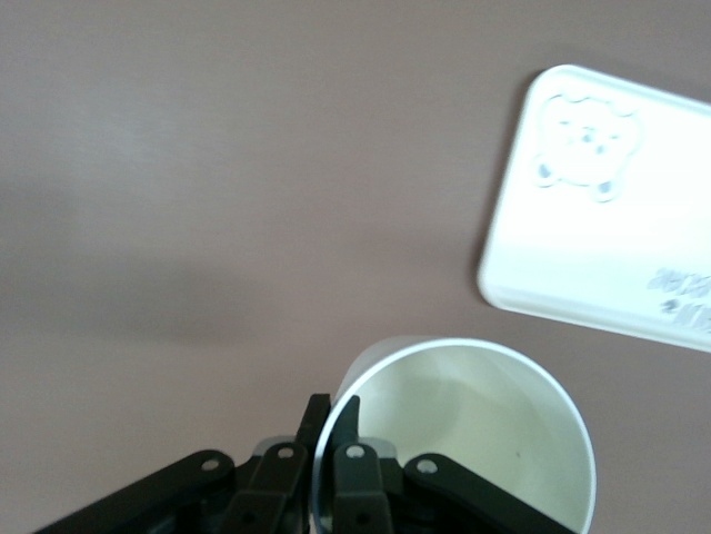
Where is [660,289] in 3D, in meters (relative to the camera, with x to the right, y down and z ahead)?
(0.301, 0.018, 0.426)

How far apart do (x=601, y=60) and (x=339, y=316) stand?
0.331 metres

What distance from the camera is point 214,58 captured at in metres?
0.353

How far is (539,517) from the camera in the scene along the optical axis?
0.300ft

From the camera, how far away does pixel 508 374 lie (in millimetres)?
176

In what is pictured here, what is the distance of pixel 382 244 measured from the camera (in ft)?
1.290

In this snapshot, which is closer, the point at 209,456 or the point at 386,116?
the point at 209,456

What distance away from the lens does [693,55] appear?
392 millimetres

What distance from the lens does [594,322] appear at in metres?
0.423

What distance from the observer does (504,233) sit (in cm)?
39.8

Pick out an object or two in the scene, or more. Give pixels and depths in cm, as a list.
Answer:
- tray [601, 210]: 40.6 cm
- cup [461, 434]: 19.5 cm

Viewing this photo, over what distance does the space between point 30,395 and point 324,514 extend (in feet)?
1.299

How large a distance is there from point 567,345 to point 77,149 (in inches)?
18.96

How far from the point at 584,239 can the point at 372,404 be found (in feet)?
1.023

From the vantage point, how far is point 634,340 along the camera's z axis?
0.435 m

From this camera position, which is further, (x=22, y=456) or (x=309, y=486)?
(x=22, y=456)

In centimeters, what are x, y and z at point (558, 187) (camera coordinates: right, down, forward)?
(18.5, -7.8, 39.7)

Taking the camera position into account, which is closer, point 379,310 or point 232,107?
point 232,107
